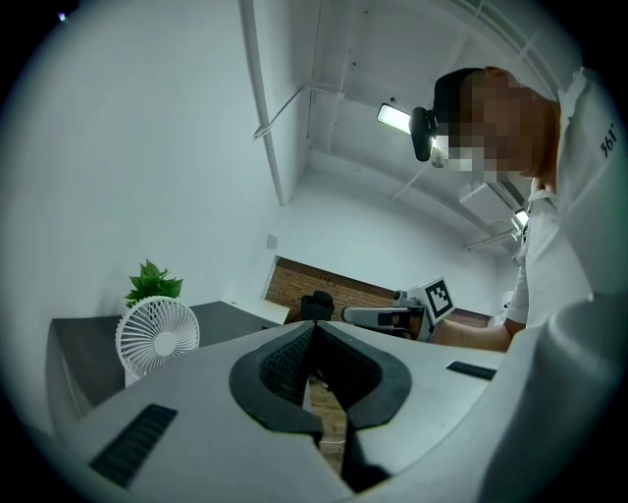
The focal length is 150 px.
I want to know how far point (269, 143) is from the camera. In feet, please. Just the number.
3.6
20 ft — is point (307, 187) closer than that to the camera? Write 1 for yes and 0 for no.
1
Can you tell how far point (367, 154) is from the camera in feet? Just the number.
6.8
What depth would a depth sensor at the camera report for point (414, 264) in feet? Just the number.
7.6
Estimate how far from the lens point (183, 179) is. In feet, please. Just the number.
1.7
